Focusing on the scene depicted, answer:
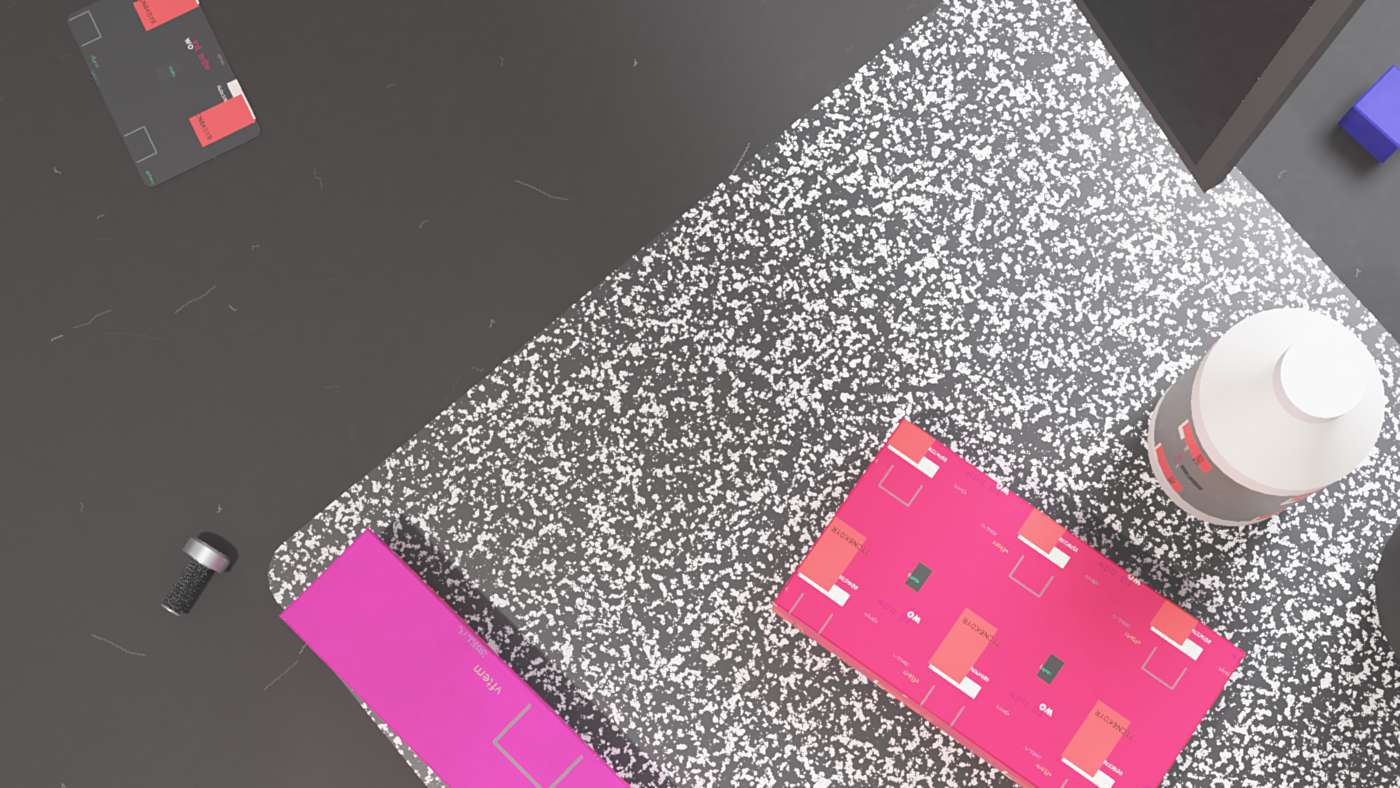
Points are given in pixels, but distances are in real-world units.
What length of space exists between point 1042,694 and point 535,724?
0.198 metres

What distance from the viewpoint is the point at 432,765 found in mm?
905

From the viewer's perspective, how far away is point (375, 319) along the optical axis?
97.6 cm

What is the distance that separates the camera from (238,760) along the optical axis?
0.944 meters

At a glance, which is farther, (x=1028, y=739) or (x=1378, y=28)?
(x=1378, y=28)

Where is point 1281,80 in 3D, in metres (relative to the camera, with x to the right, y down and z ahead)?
(0.180, -0.097, 0.723)

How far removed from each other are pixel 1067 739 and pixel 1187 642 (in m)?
0.061

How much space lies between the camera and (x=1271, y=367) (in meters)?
0.832

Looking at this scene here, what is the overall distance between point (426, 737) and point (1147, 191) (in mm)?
375

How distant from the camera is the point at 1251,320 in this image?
861 mm

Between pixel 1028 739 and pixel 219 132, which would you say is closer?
pixel 1028 739

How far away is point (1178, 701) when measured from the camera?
2.980 ft

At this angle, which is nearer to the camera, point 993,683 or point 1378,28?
point 993,683

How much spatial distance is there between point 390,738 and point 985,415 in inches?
10.91

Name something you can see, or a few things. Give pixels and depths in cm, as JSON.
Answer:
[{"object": "card", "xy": [164, 83], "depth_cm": 99.5}, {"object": "box", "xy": [1004, 625], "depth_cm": 91.4}]

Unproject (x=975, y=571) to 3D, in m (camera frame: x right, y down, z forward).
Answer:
(0.108, 0.070, 0.918)

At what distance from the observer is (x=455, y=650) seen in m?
0.913

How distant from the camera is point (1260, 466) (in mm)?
848
